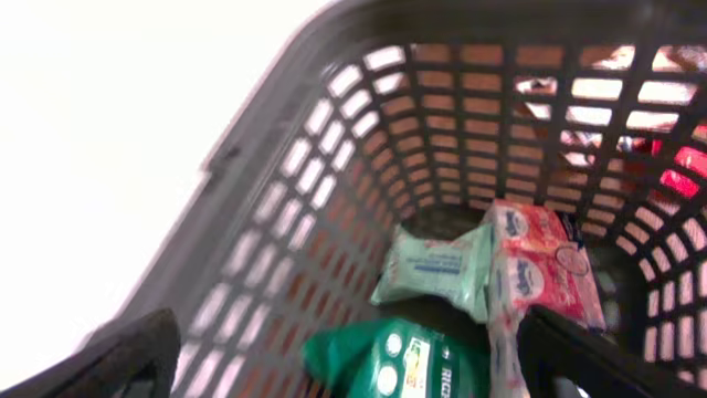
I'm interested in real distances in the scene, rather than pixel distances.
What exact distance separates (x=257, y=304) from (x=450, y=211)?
242 mm

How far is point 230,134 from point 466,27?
0.553ft

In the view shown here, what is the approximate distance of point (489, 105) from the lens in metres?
0.280

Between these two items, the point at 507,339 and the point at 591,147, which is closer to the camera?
the point at 507,339

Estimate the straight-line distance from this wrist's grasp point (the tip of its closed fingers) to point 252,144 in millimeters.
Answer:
154

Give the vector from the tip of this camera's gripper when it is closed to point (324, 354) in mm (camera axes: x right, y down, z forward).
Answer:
(-24, 94, 201)

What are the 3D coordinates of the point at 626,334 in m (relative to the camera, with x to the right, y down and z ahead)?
(0.221, 0.109, 0.288)

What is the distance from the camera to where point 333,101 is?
0.271 meters

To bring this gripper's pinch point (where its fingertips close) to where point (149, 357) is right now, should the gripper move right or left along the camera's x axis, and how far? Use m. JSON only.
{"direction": "left", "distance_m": 0.047}

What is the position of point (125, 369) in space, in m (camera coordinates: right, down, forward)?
(-0.049, 0.036, 0.075)

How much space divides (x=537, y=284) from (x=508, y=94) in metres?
0.142

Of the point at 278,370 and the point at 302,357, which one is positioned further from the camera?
the point at 302,357

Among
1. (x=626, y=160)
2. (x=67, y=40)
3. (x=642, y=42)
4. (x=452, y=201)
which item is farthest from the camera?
(x=452, y=201)

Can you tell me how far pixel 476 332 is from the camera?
0.335 meters

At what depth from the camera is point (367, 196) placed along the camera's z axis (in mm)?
354

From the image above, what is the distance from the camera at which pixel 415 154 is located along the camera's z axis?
361mm

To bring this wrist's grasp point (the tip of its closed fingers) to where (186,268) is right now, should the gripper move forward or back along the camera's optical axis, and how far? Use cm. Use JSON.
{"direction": "forward", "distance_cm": 9.7}

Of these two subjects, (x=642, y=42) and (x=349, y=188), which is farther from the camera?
(x=349, y=188)

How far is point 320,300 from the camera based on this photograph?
31.5 centimetres

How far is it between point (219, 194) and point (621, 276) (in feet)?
1.109

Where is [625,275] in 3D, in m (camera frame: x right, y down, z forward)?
(0.238, 0.066, 0.311)

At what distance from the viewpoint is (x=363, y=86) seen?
28.8 centimetres

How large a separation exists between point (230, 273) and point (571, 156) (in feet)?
0.890

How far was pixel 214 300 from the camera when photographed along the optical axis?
0.214 metres

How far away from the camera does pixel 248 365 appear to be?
0.249m

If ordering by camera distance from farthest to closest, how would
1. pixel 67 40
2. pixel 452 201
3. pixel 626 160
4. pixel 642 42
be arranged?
pixel 452 201
pixel 626 160
pixel 67 40
pixel 642 42

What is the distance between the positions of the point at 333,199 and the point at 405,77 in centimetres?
11.6
